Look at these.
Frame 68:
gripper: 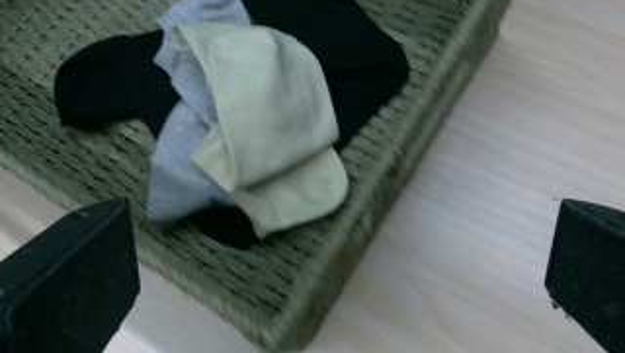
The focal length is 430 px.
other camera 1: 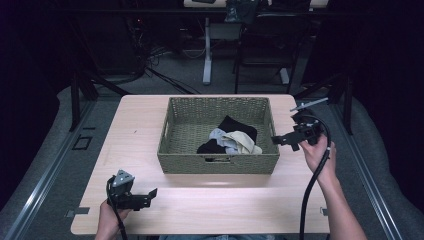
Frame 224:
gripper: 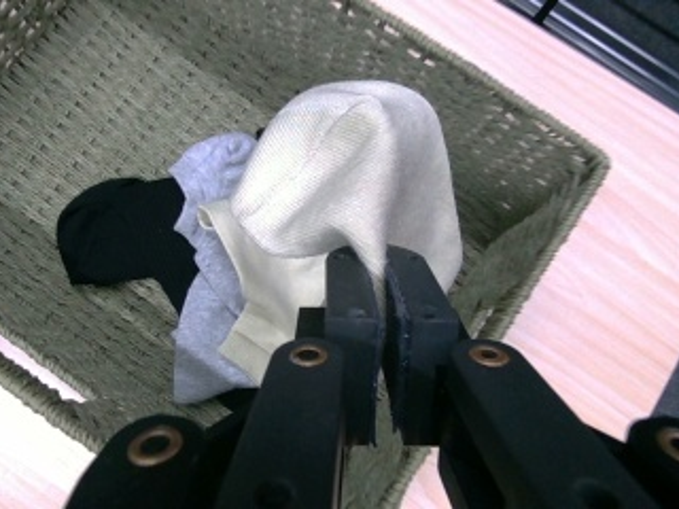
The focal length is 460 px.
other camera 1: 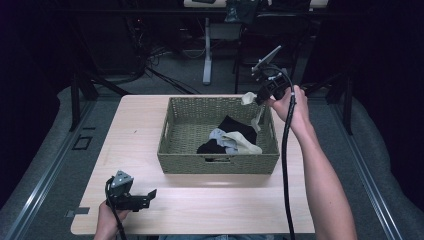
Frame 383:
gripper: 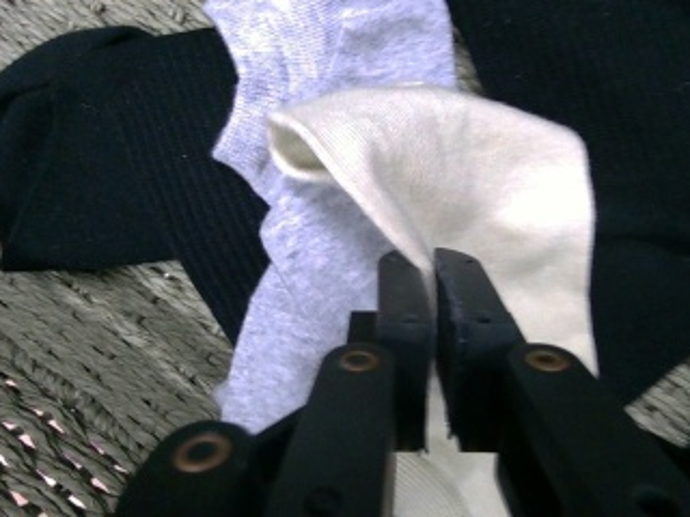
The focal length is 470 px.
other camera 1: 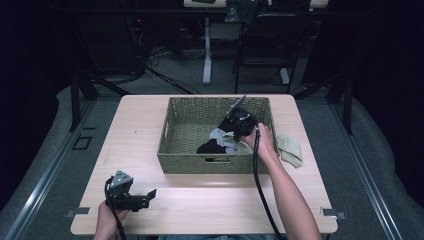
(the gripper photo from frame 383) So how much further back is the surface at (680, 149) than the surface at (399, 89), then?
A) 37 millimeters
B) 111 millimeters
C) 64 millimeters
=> A
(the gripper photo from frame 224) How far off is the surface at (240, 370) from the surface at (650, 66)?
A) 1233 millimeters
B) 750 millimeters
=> A
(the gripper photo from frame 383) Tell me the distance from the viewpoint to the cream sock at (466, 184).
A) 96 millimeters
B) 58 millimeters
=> A
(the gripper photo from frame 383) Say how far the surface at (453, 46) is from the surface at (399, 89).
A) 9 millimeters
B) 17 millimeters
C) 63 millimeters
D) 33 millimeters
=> C
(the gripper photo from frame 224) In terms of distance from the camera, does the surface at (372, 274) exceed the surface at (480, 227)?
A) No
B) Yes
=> A
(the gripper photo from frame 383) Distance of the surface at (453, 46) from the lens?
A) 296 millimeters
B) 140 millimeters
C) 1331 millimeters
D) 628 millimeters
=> B
